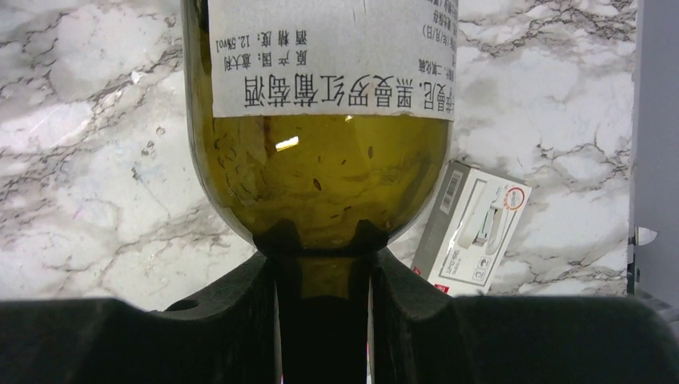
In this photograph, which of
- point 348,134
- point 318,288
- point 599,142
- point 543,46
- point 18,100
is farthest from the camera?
point 599,142

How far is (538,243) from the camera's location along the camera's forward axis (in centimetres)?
30.9

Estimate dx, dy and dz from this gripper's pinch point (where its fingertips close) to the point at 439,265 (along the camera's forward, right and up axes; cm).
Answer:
(11.1, 7.8, -3.4)

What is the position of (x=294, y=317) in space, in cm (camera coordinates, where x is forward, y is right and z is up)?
(10.2, -1.4, -3.6)

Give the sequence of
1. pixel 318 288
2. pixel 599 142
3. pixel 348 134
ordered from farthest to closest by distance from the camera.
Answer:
pixel 599 142, pixel 318 288, pixel 348 134

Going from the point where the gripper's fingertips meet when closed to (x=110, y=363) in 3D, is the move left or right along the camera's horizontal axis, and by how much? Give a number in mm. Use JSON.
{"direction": "left", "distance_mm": 20}

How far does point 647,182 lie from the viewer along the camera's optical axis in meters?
0.33

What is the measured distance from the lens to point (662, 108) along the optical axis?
30.3cm

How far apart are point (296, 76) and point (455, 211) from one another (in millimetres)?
208

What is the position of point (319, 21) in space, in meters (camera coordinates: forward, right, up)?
(0.066, -0.004, 0.033)

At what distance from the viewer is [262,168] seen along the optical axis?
0.08 metres

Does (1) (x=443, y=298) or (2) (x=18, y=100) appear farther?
(2) (x=18, y=100)

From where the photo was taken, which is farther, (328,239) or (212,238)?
(212,238)

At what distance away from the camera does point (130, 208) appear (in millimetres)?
248

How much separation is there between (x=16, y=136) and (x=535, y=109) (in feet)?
1.22

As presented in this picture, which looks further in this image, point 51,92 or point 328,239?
point 51,92

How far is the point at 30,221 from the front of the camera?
240mm

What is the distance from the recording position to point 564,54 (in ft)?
0.88

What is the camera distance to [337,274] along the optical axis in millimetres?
96

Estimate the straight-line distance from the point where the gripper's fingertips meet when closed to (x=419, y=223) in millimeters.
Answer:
153

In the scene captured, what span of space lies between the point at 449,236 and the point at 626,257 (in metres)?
0.21

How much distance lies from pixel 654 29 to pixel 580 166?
0.12 metres

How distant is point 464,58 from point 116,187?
269 mm

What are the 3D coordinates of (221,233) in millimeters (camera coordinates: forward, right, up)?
(262, -91, -30)

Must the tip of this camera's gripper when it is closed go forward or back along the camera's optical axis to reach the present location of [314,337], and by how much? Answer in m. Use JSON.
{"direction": "back", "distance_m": 0.050}

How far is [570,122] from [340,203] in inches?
11.18

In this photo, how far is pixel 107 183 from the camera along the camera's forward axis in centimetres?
24.1
